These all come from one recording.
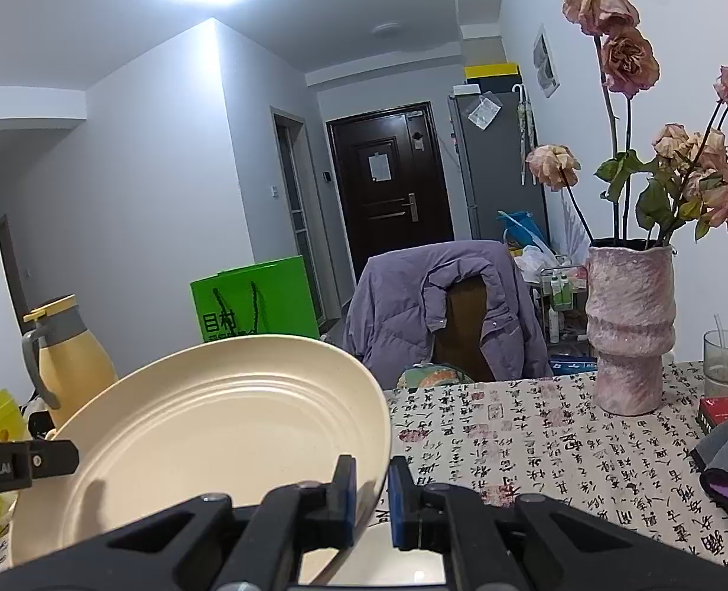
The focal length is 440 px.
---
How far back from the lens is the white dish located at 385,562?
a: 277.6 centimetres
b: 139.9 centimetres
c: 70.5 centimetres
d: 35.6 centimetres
d
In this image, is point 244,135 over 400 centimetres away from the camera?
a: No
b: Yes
a
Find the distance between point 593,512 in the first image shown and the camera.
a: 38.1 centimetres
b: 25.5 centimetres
a
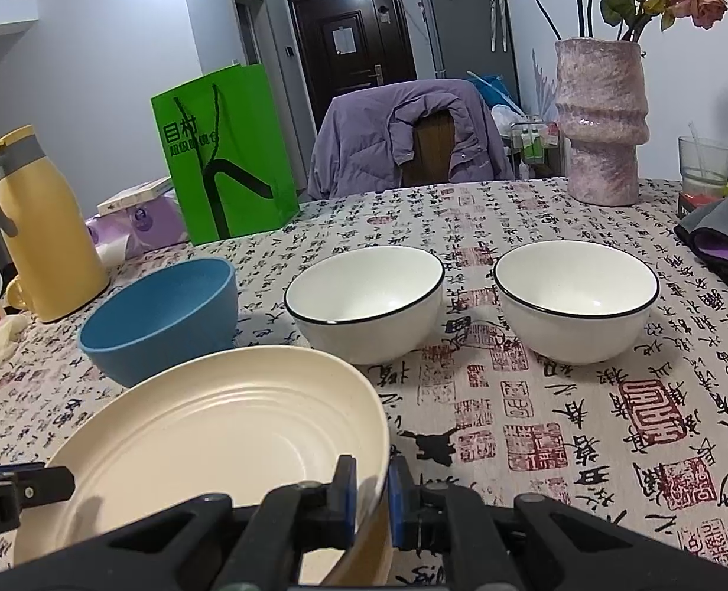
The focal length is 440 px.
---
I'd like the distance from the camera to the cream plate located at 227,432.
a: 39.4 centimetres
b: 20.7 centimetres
b
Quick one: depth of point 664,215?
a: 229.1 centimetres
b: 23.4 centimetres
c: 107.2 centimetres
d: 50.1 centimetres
d
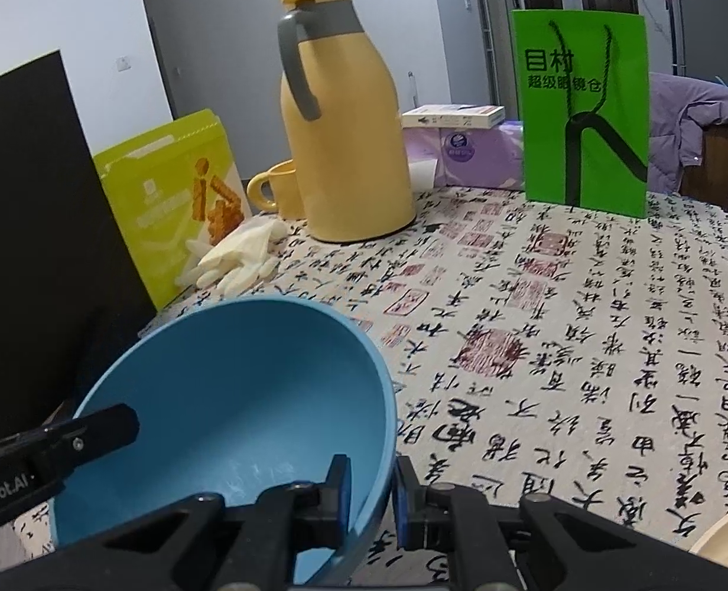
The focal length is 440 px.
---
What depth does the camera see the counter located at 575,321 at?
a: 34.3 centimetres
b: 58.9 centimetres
a
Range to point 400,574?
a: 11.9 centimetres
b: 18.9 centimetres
b
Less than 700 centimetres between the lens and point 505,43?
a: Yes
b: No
a
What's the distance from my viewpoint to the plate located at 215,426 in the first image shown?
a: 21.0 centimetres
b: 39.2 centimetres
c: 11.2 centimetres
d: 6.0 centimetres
a
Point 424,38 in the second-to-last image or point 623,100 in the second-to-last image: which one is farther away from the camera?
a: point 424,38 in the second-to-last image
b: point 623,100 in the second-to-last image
a
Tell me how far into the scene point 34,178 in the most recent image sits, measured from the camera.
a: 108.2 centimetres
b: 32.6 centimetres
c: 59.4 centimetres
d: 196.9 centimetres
b
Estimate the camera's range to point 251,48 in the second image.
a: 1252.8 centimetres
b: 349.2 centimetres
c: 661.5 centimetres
b
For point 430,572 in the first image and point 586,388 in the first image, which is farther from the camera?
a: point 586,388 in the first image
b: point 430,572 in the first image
a
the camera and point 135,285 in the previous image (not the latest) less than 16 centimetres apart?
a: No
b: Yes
a
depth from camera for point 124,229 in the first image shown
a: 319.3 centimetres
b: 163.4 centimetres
a
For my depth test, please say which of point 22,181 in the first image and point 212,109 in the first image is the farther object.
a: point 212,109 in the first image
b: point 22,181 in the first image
b
